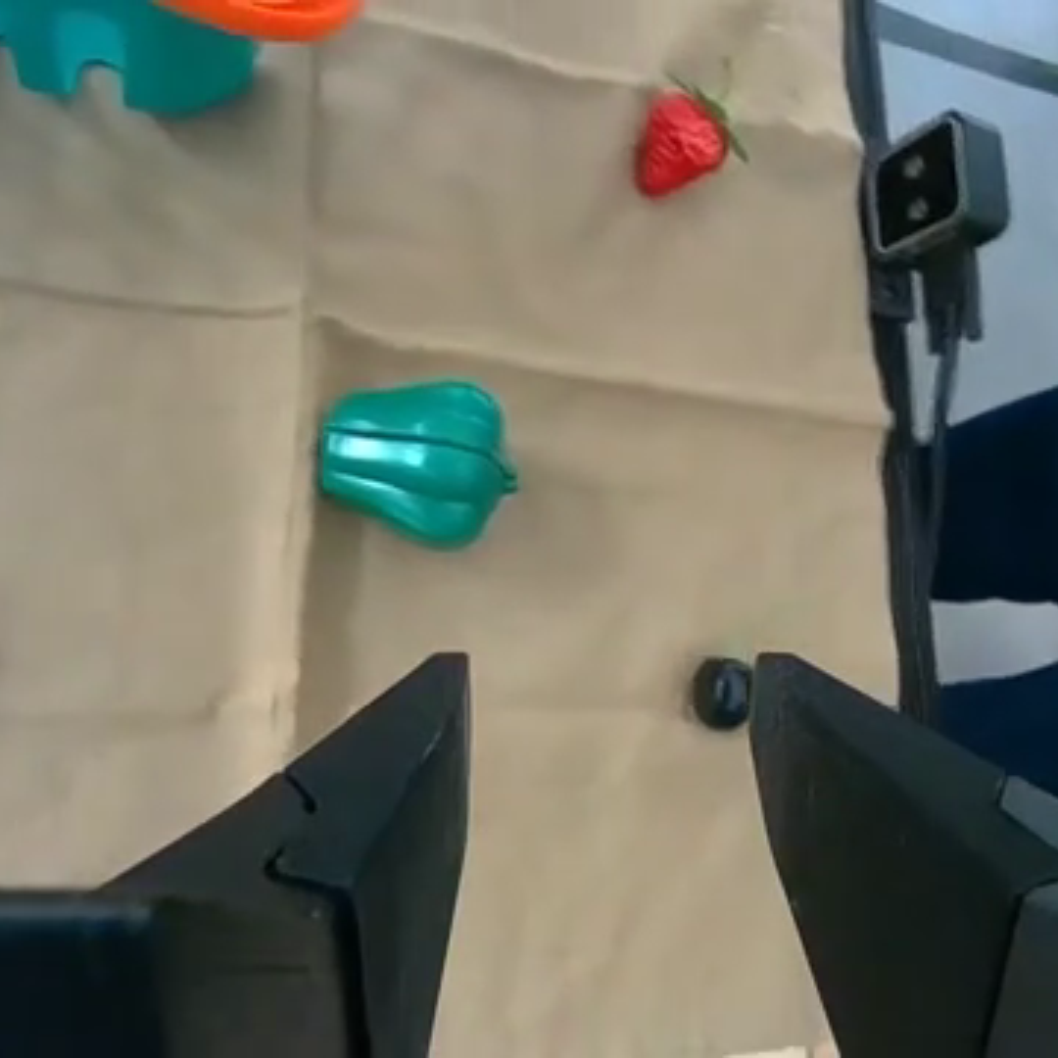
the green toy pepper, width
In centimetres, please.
Approx. 5.4 centimeters.
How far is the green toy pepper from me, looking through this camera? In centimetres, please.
Approx. 27.2 centimeters.
